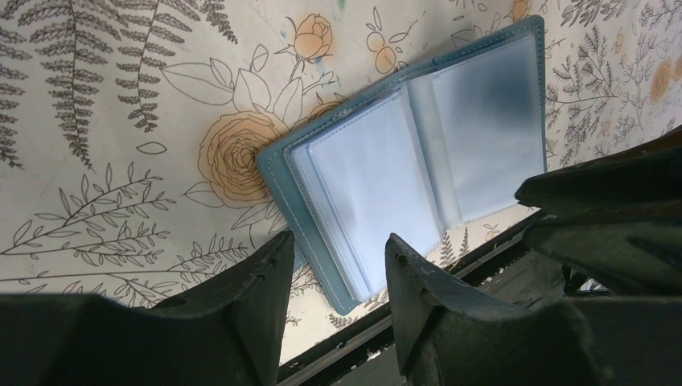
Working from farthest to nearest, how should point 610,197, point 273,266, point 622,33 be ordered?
point 622,33 → point 610,197 → point 273,266

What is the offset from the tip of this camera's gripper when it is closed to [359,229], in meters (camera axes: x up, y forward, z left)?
(0.003, 0.022, -0.010)

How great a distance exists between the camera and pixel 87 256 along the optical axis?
12.3 centimetres

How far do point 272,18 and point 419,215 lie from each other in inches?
4.75

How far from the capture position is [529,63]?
17.1 centimetres

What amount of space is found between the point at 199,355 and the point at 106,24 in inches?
4.29

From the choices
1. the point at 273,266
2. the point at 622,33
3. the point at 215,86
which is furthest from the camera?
the point at 622,33

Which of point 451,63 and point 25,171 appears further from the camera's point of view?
point 451,63

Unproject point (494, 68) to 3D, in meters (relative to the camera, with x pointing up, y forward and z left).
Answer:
(0.063, 0.170, -0.075)

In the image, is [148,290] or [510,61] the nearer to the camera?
[148,290]

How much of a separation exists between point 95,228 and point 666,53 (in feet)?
1.513

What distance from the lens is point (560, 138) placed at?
0.873 ft

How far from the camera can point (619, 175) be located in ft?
0.468

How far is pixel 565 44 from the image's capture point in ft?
0.775

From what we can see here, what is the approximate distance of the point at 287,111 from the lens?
5.78 inches

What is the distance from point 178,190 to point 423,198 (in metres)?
0.121

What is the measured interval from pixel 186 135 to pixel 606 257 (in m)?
0.165

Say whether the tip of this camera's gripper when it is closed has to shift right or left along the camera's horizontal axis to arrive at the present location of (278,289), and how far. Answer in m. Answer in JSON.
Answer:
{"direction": "left", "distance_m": 0.019}

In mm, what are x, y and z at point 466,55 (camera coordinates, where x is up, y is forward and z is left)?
(68, 167, -60)

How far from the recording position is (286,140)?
0.144 m

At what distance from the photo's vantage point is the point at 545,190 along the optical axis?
0.519 feet

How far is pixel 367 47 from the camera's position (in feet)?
0.517

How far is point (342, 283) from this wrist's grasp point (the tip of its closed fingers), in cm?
3.9

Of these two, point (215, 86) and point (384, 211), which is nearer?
point (215, 86)

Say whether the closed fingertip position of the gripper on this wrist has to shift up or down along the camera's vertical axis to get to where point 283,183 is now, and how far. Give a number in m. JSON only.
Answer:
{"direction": "up", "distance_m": 0.024}

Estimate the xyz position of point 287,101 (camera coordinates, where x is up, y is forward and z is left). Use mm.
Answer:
(40, 146, 23)

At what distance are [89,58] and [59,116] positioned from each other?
0.068 feet
